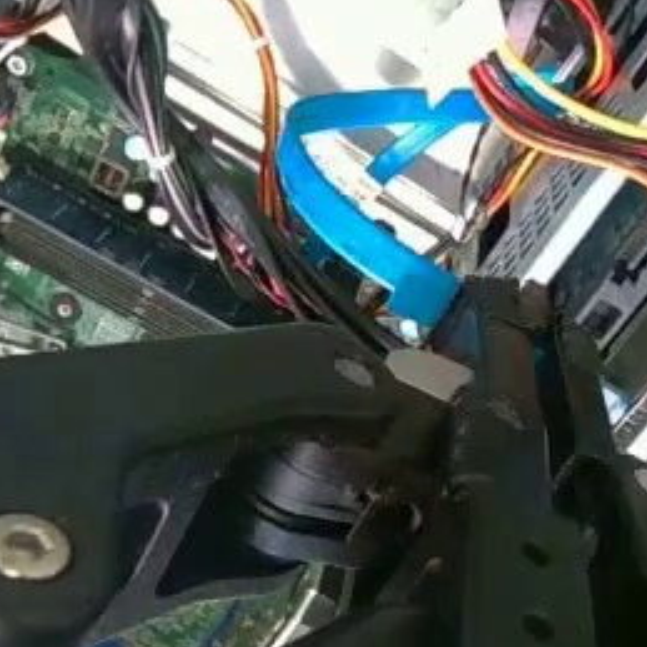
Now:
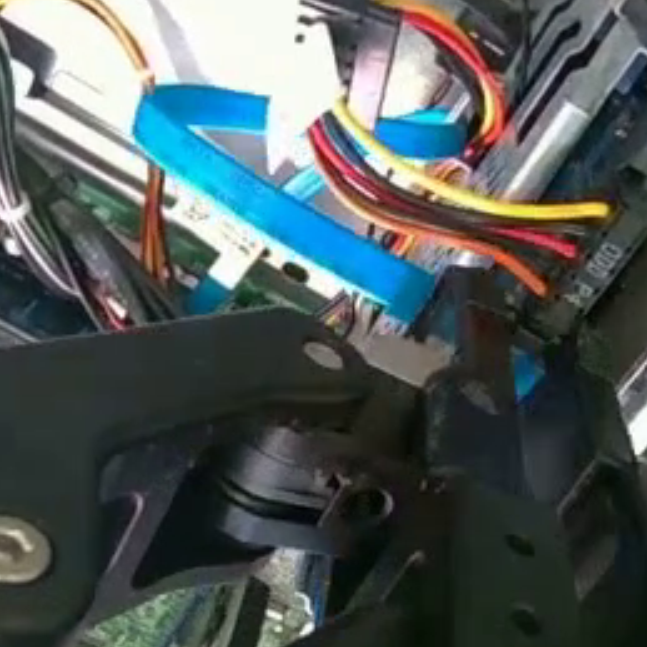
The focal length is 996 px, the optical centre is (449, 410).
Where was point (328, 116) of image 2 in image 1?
[492, 55]
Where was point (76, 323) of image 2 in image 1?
[192, 272]
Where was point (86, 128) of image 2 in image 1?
[197, 94]
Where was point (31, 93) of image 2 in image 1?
hidden
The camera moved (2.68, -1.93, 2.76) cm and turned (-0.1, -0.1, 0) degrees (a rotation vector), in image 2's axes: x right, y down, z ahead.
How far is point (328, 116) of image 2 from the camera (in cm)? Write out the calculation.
Same point in image 1: (492, 55)
Lens distortion: small
Corrected for the turn = (492, 55) rotated by (0.1, 0.1, 0) degrees = (494, 53)
Shift in x = 494 - 328 = 166 px
Pixels from centre = 494 - 449 = 45 px
Depth = (focal length · move right - pixels from centre · move ahead) / shift = (996 · 2.68 - 45 · 2.76) / 166 = (2669.28 - 124.2) / 166 = 2545.08 / 166 = 15.3 cm
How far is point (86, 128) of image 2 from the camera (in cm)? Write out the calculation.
Same point in image 1: (197, 94)
Lens distortion: small
Corrected for the turn = (197, 94) rotated by (0.1, 0.1, 0) degrees = (199, 92)
Shift in x = 199 - 86 = 113 px
Pixels from centre = 199 - 449 = -250 px
Depth = (focal length · move right - pixels from centre · move ahead) / shift = (996 · 2.68 - (-250) · 2.76) / 113 = (2669.28 - (-690)) / 113 = 3359.28 / 113 = 29.7 cm
